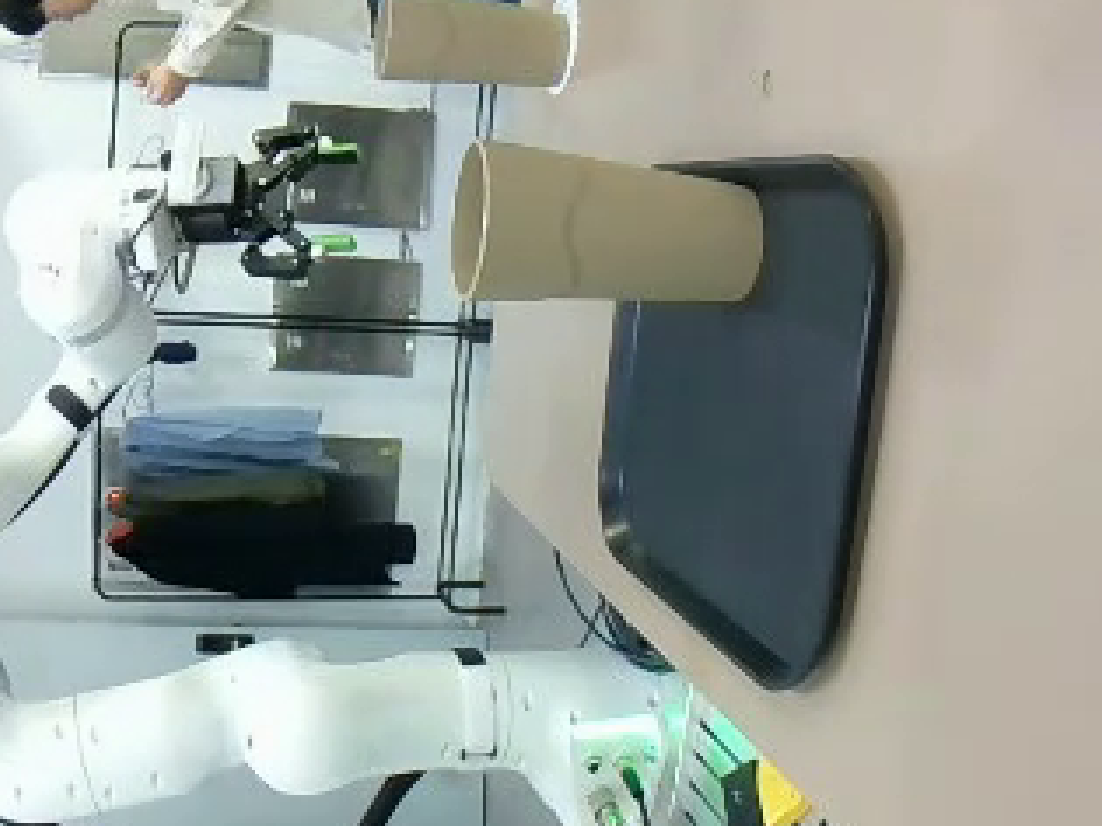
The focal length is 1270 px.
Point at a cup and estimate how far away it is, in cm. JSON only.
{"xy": [547, 225], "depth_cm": 62.3}
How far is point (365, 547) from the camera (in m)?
4.47
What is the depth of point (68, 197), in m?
1.11
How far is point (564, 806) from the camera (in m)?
1.17
